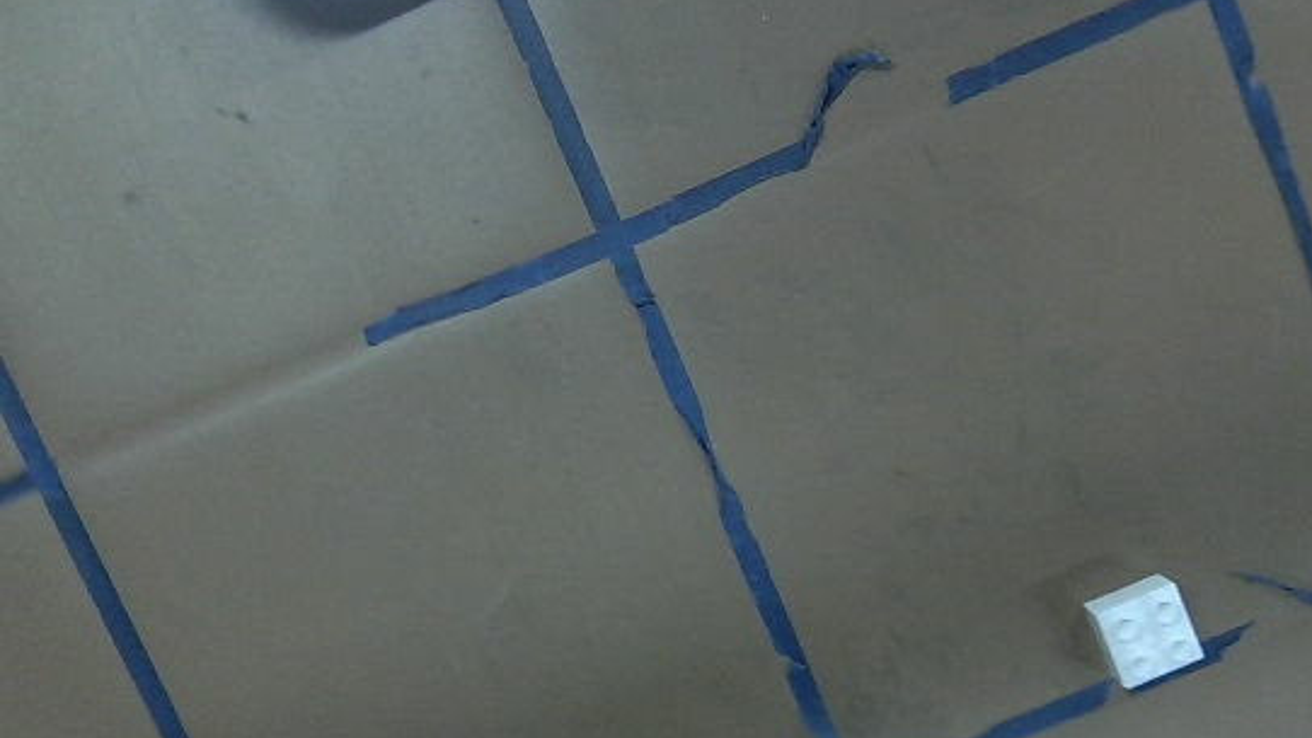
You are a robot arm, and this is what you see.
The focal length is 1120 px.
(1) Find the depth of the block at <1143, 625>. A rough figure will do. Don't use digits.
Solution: Sixteen inches
